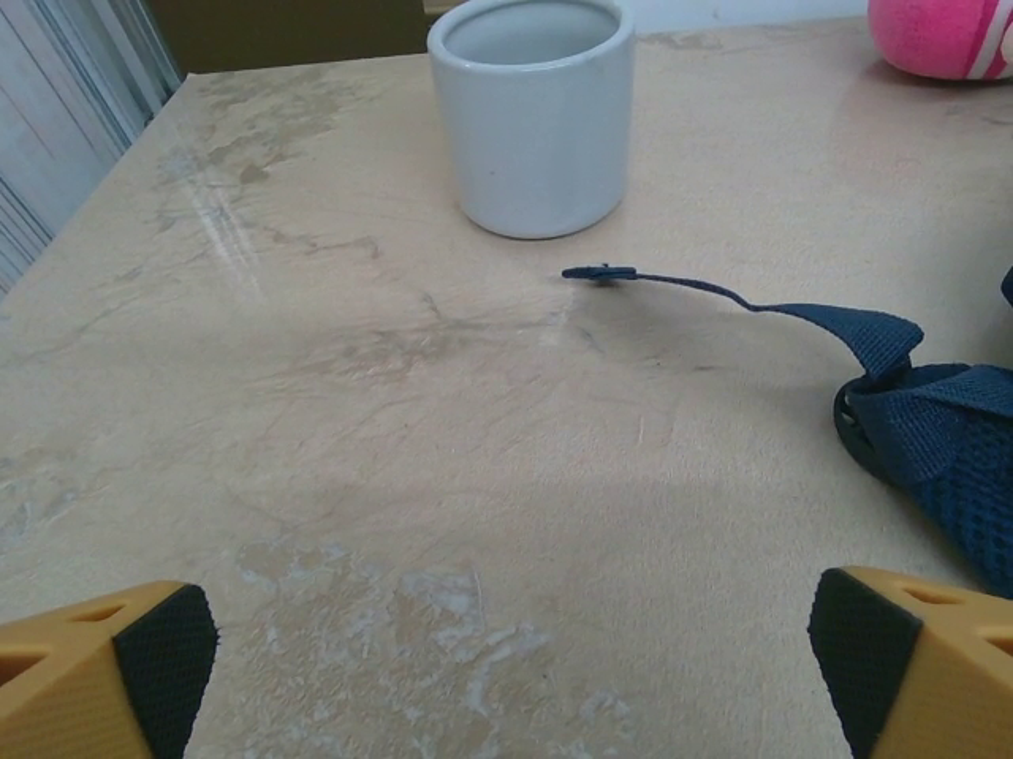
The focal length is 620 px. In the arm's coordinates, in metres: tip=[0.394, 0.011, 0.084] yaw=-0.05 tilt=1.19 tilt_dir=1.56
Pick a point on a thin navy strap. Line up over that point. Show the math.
Thin navy strap: pixel (744, 302)
Going straight down, the gripper lands at: (531, 715)
Error right in the image ≈ 0.080 m
Error up in the image ≈ 0.129 m
Image right, in the arm's axes = (cos(yaw), sin(yaw)) = (cos(-0.05), sin(-0.05)) = (0.999, -0.050)
Image up, in the arm's axes = (-sin(yaw), cos(yaw)) = (0.050, 0.999)
Move = error right × image right + error up × image up = 0.080 × (0.999, -0.050) + 0.129 × (0.050, 0.999) = (0.086, 0.125) m
Target = tip + move = (0.394, 0.011) + (0.086, 0.125) = (0.480, 0.136) m
Length of the move = √(0.086² + 0.125²) = 0.152 m
Lined up to begin with (within 0.02 m)? 0.152 ≥ 0.02, so no
